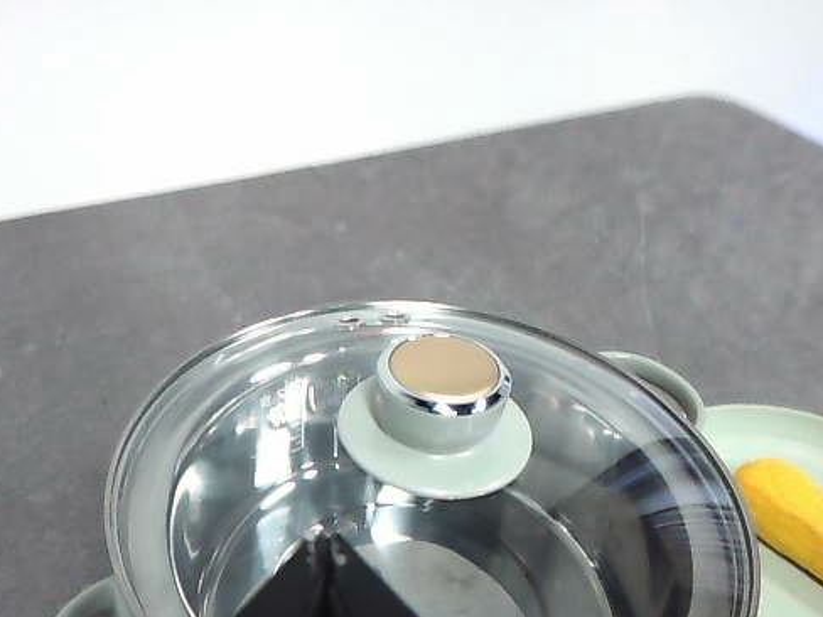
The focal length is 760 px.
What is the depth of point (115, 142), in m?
0.73
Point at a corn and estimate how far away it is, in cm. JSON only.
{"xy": [805, 523], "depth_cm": 43.1}
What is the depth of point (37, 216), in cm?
73.7
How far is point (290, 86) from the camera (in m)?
0.77
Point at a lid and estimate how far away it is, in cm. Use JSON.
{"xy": [591, 574], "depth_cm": 35.4}
